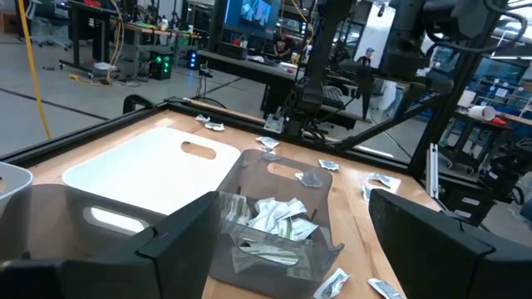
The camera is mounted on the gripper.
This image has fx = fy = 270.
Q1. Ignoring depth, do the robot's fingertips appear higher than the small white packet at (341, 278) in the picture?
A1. yes

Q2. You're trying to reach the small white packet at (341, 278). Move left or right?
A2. right

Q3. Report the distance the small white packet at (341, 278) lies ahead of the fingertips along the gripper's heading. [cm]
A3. ~15.2 cm

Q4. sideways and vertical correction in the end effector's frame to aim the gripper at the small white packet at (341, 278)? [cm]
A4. right: 7.6 cm, down: 19.5 cm

